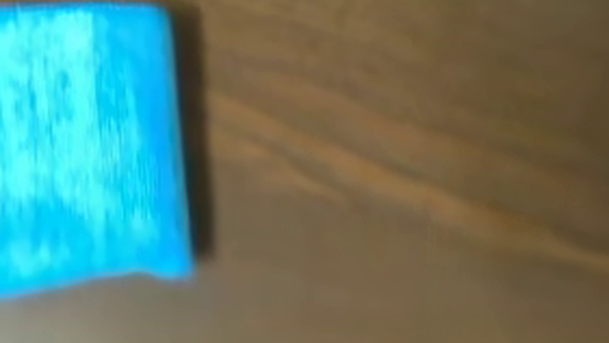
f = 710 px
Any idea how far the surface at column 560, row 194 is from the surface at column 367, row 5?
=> 13.0 cm.
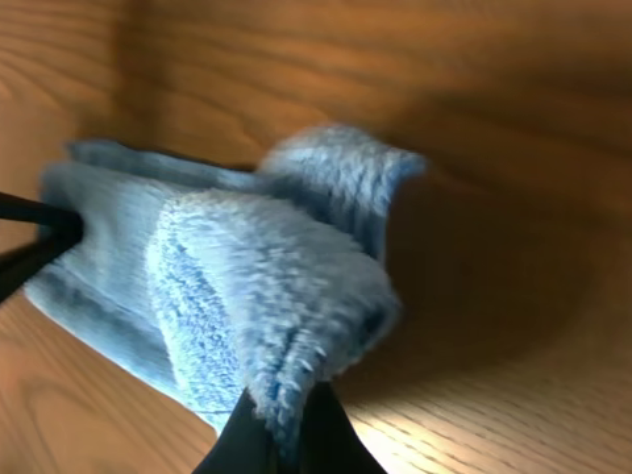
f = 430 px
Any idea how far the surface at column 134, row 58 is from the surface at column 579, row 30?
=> 20.9 cm.
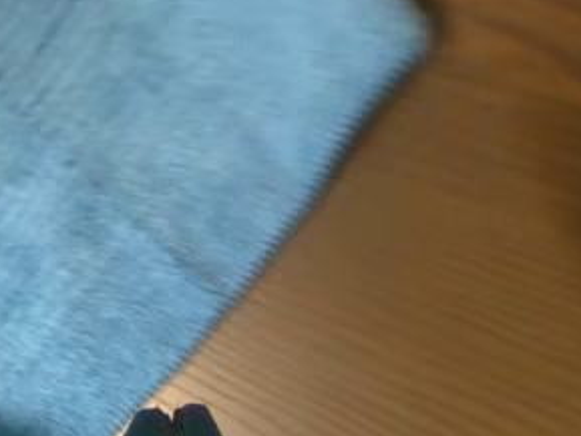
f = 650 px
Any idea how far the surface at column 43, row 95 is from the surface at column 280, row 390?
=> 14.5 cm.
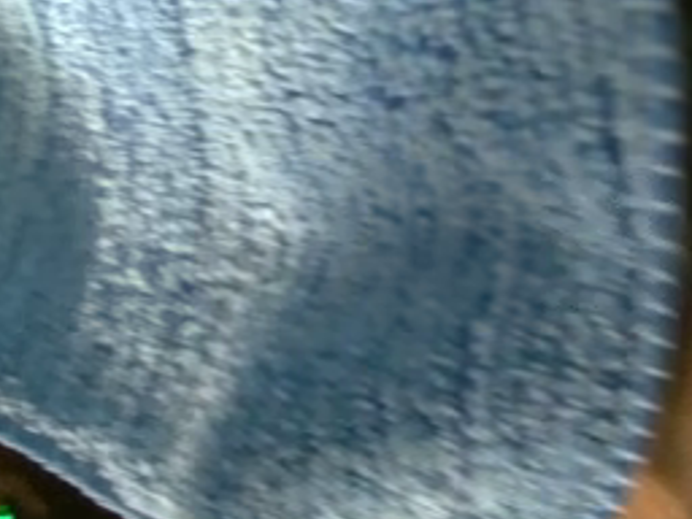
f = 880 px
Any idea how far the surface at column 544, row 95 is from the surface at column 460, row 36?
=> 0.8 cm.
